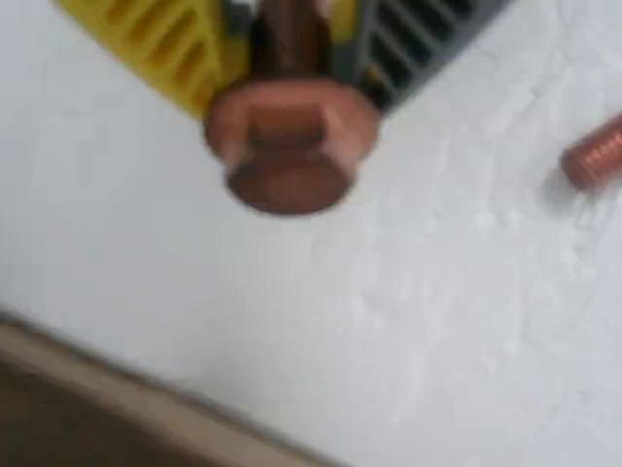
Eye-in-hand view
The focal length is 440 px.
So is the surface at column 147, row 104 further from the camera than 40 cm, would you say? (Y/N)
N.
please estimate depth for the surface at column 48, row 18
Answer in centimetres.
18.5 cm.
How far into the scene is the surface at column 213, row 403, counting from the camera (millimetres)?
196 mm.
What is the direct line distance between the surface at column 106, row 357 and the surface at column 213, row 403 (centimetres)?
5.0 cm.
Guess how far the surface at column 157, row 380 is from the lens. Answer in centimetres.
19.2 cm.
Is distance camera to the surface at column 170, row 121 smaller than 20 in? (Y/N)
Y.
